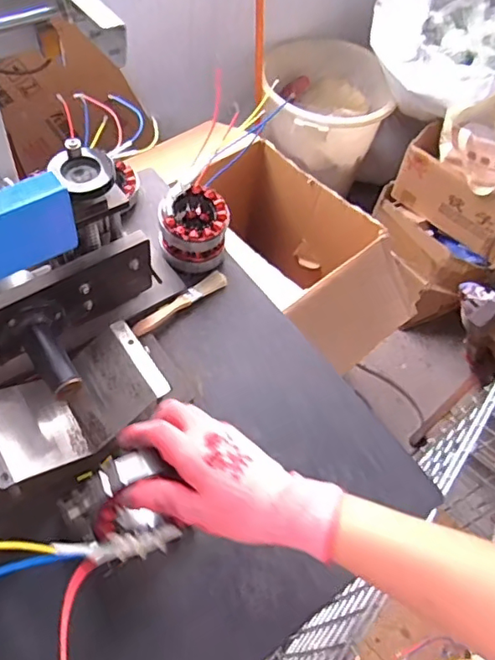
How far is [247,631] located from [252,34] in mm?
1401

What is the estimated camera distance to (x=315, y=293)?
1.10 m

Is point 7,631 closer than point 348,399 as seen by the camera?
Yes

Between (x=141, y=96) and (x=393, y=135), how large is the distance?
0.86 metres

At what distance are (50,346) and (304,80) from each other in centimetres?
142.3

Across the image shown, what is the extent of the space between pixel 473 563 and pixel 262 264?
0.87 meters

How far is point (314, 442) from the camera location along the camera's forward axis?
0.63m

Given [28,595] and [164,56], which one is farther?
[164,56]

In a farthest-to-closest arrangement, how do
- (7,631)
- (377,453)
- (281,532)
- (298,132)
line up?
1. (298,132)
2. (377,453)
3. (7,631)
4. (281,532)

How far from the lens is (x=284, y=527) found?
1.283 feet

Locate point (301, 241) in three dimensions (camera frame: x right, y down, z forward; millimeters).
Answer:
(133, -226, 1381)

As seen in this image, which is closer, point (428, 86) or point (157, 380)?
point (157, 380)

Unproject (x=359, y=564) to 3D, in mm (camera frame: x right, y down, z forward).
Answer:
(74, 156, 387)

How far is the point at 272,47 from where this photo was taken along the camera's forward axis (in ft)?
5.45

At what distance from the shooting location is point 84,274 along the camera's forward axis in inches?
21.92

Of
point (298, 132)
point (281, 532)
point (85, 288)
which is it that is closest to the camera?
point (281, 532)

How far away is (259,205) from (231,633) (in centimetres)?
107.9

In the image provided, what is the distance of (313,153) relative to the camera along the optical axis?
4.914ft

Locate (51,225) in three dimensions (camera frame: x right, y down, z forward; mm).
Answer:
(-108, -58, 289)

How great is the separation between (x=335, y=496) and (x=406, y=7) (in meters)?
1.34

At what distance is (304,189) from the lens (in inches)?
50.39

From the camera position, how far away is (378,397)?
60.46 inches

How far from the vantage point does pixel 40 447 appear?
527 millimetres
